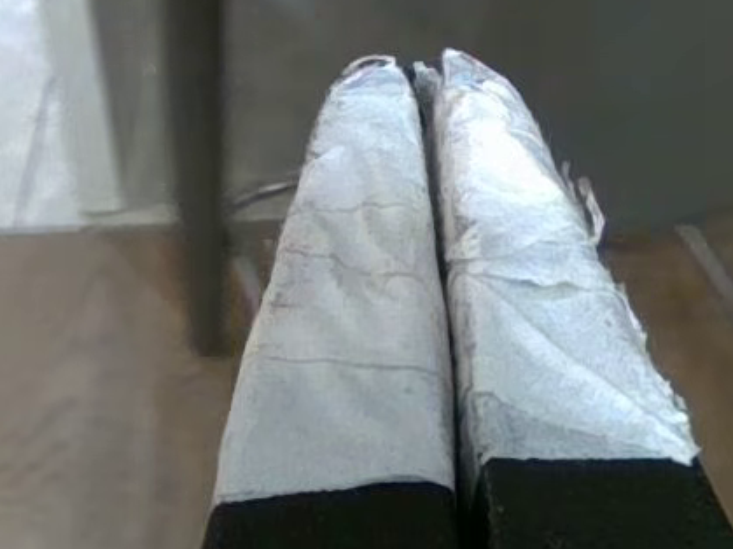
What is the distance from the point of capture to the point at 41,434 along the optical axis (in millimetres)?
928

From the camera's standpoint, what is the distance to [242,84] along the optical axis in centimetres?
124.1

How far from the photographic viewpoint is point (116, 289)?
103.7 centimetres

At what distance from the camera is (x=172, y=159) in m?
0.821

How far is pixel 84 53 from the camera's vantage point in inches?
37.63

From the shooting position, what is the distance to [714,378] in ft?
3.270

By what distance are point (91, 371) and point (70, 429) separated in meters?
0.058

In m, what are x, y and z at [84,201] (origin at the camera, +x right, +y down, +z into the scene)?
(-0.271, -0.071, 1.080)

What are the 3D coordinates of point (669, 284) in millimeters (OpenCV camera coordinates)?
(278, 7, 1067)

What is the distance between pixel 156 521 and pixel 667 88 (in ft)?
2.231

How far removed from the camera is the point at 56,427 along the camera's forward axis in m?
0.934

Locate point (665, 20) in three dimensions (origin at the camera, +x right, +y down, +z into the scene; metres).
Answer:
(0.072, -0.062, 0.274)

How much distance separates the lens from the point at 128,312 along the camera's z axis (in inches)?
40.11

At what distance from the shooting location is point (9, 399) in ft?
3.119
